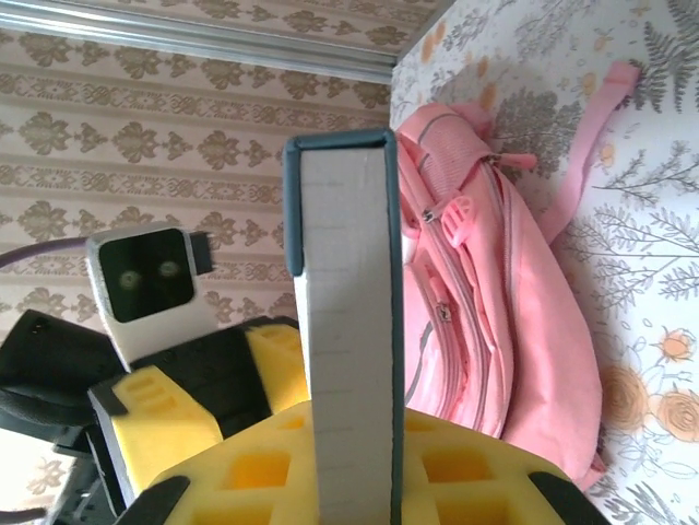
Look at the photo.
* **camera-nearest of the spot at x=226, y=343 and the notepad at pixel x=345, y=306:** notepad at pixel x=345, y=306
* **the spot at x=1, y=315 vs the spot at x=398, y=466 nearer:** spot at x=398, y=466
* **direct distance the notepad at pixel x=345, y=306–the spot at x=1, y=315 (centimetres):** 84.6
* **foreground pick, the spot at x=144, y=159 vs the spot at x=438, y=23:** spot at x=438, y=23
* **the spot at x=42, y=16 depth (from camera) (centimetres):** 65.5
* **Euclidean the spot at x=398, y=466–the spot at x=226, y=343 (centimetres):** 18.2
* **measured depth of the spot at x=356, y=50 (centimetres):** 75.5
